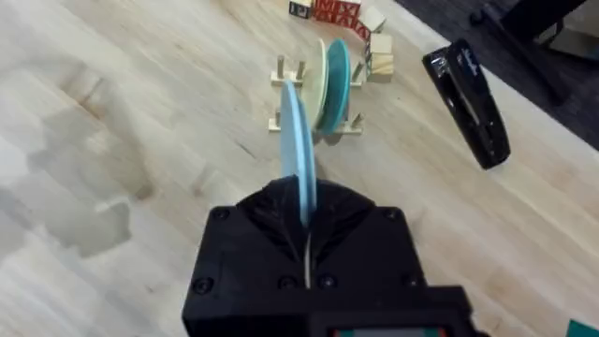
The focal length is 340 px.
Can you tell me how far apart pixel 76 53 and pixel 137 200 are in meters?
0.22

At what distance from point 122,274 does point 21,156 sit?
7.96 inches

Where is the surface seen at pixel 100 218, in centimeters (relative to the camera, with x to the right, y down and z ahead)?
(-25.8, 7.0, 43.5)

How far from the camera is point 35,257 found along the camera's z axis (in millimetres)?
421

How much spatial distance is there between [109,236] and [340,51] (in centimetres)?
36.5

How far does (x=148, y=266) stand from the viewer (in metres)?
0.43

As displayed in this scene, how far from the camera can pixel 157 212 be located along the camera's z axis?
0.44 meters

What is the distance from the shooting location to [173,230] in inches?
17.27

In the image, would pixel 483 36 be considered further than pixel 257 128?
Yes

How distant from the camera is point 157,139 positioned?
18.01 inches

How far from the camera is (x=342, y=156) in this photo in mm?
472

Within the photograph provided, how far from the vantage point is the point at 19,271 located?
417 millimetres

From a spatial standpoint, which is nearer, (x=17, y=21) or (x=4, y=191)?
(x=4, y=191)

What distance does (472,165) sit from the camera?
1.586 ft

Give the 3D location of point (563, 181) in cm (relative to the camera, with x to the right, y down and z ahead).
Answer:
(37.3, 2.5, 49.0)

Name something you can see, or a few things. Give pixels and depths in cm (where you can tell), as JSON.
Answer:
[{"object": "light blue flat round plate", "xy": [295, 140]}, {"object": "pale cream-yellow round plate", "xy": [323, 82], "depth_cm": 37.3}, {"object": "darker teal round plate", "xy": [341, 72], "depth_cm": 38.4}]

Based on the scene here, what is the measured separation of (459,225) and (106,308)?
1.526 feet

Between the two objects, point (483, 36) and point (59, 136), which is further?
point (483, 36)
